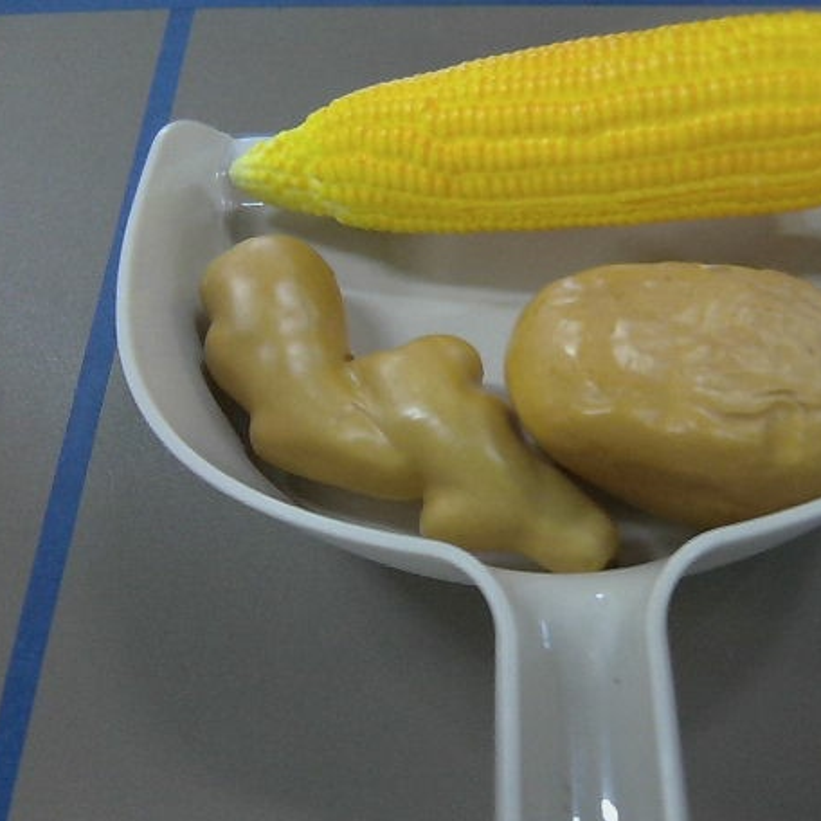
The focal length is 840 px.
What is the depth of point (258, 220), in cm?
24.1
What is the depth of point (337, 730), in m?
0.23
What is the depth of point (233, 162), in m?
0.24
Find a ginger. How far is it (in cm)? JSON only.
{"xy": [402, 424], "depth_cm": 18.6}
